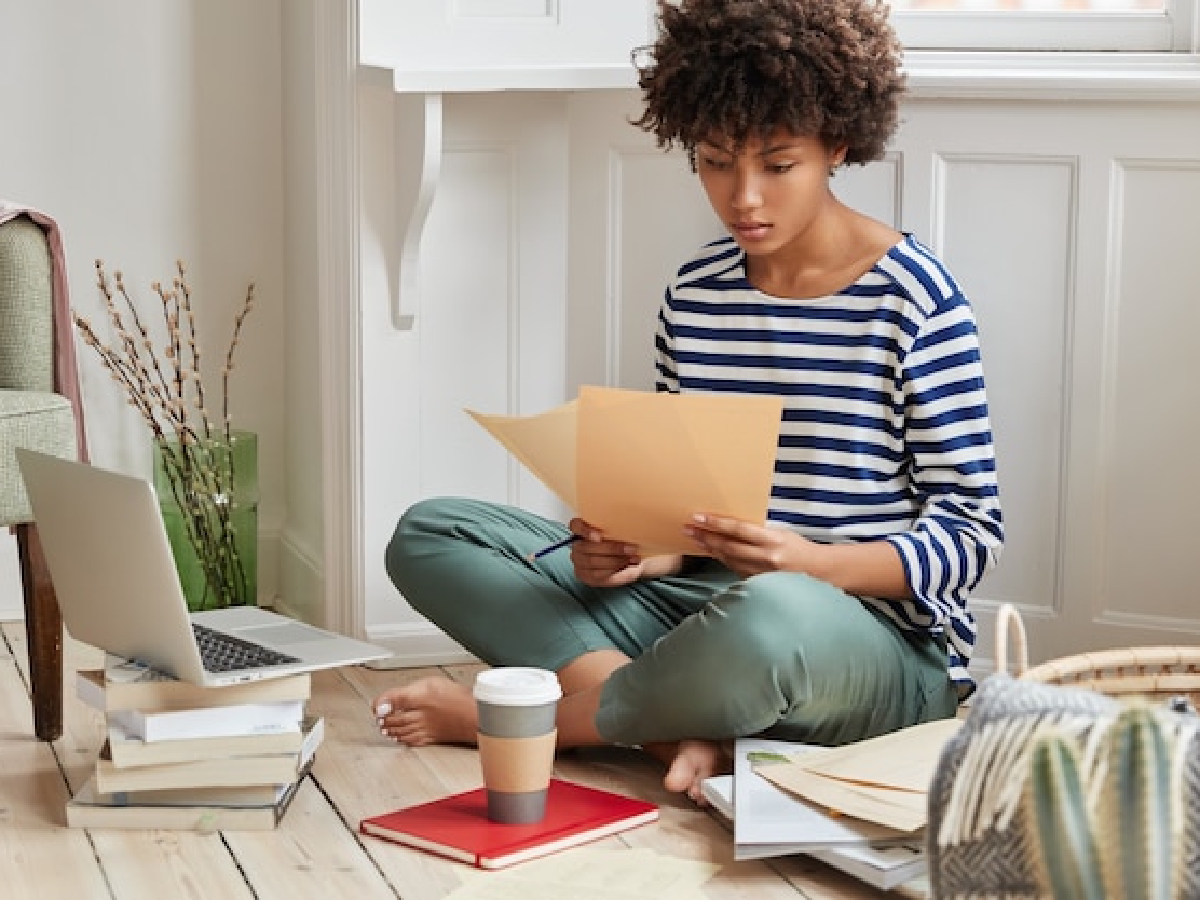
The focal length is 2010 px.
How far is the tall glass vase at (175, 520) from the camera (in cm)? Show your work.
Edge pixels: (237, 430), (241, 603)
Actual size ≈ 24.7 cm
Apparent size = √((241 - 237)² + (603 - 430)²) = 173 px
Distance = focal length × actual size / apparent size = 2010 × 24.7 / 173 = 287.0 cm
